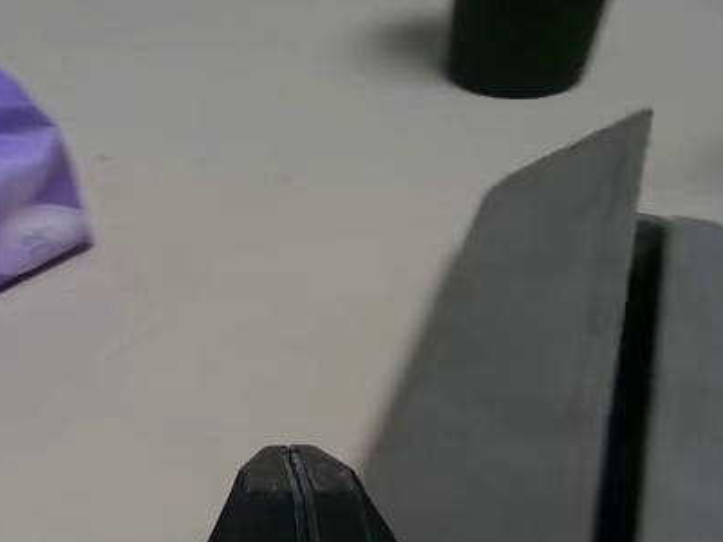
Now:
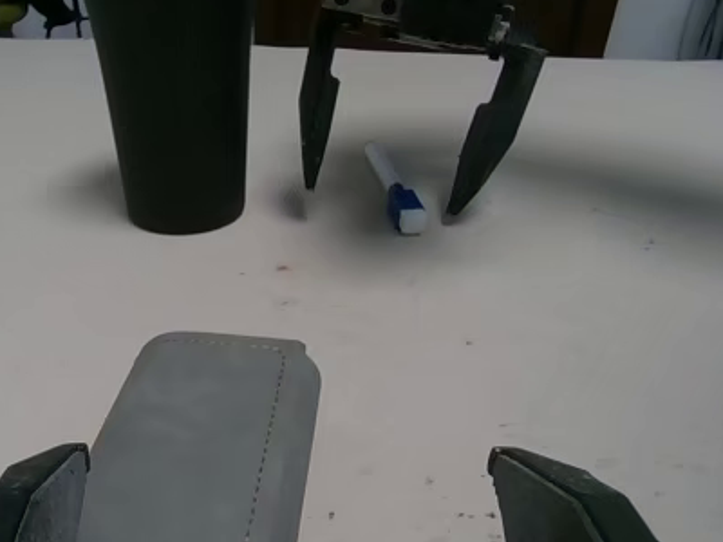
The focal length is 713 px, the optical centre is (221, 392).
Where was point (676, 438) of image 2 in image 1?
out of view
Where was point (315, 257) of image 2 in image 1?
[679, 135]
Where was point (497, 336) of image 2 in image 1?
out of view
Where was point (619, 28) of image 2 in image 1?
out of view
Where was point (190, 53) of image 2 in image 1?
out of view
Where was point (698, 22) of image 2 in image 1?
out of view
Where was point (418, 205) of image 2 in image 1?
out of view
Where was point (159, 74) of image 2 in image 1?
out of view
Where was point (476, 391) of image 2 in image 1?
out of view
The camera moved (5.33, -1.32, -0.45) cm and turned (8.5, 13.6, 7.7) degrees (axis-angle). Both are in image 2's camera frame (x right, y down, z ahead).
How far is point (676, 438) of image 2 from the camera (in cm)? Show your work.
Same point in image 1: out of view, so can't triangulate
Depth ≈ 22.3 cm
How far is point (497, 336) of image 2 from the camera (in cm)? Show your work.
Same point in image 1: out of view, so can't triangulate
Depth ≈ 27.0 cm
